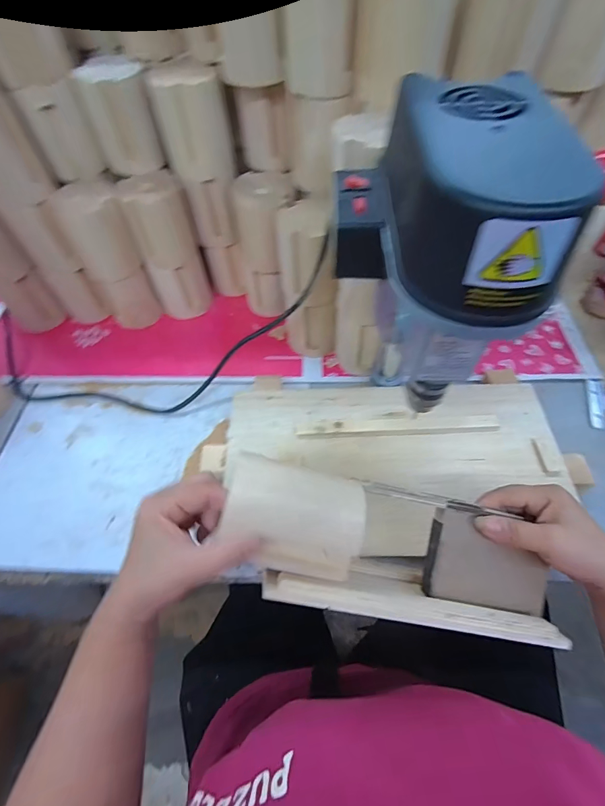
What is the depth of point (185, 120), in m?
0.436
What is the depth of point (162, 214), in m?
0.500
